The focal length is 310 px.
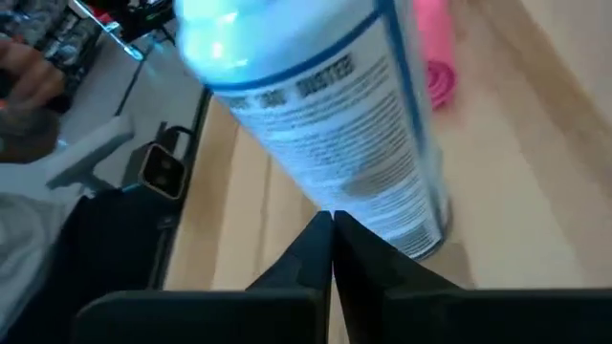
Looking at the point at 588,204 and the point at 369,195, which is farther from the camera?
the point at 588,204

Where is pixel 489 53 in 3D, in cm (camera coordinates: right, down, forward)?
(13.9, -8.8, 23.1)

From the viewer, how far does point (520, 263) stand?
0.16m

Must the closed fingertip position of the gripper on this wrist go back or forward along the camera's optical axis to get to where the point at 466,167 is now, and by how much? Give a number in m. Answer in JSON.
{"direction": "forward", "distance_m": 0.089}

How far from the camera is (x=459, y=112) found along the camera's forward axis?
0.22 metres

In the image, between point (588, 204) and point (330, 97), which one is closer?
point (330, 97)

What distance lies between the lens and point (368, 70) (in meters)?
0.08

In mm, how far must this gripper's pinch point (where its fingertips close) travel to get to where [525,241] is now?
122

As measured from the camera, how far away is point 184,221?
292 millimetres

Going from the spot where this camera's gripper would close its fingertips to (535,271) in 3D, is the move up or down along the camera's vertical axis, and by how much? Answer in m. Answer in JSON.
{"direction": "down", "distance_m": 0.032}

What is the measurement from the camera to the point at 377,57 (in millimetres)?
78

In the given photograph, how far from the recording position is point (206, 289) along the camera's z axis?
0.24 m

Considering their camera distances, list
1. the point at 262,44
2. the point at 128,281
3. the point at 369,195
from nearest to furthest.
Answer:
the point at 262,44 → the point at 369,195 → the point at 128,281

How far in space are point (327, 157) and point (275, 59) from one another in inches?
1.42

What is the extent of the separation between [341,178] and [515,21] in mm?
229

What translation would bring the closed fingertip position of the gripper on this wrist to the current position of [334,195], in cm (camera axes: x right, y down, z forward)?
(0.1, -1.0, 0.4)

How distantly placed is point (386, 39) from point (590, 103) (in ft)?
0.60

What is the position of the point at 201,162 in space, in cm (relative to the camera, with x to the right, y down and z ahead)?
(-10.7, -0.9, 32.5)

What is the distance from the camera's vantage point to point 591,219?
0.16 m

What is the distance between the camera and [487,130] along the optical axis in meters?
0.20

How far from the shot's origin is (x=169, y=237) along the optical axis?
0.943 ft

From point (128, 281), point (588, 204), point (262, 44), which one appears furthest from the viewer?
point (128, 281)

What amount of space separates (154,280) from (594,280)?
29.5cm

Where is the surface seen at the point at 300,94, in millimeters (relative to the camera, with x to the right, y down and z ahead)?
(-1, -20, 78)

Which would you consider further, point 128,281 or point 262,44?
point 128,281
